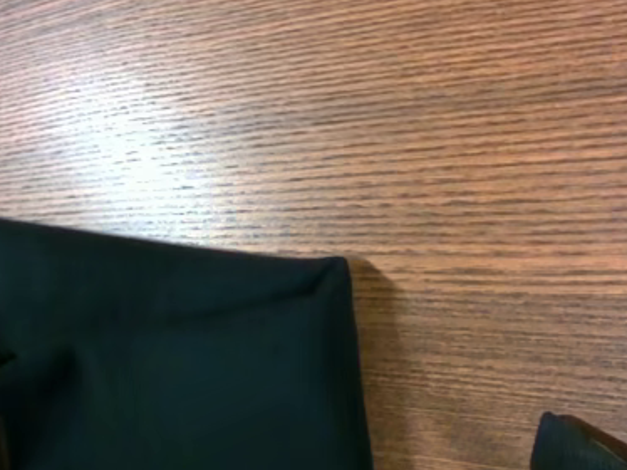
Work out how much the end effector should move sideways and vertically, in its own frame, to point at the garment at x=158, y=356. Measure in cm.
left by 4.4 centimeters, down by 4.3 centimeters
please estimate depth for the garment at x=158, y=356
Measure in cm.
18.6 centimeters
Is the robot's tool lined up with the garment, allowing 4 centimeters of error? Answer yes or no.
no
